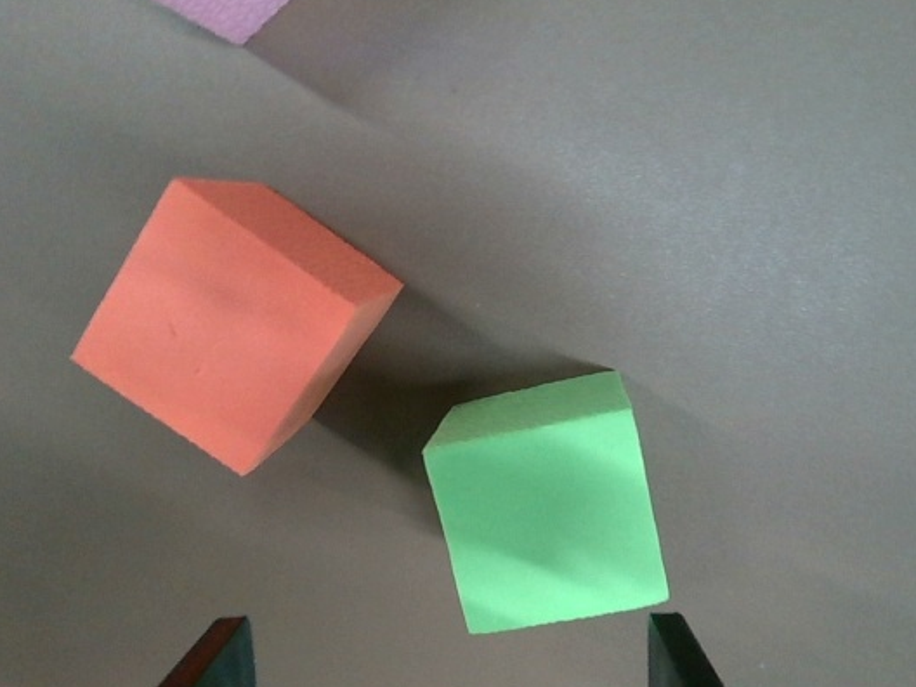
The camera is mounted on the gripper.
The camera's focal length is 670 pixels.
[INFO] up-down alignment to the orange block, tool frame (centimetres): up 7.3
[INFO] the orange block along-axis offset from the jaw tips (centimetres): 2.6
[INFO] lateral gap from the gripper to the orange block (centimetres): left 6.0
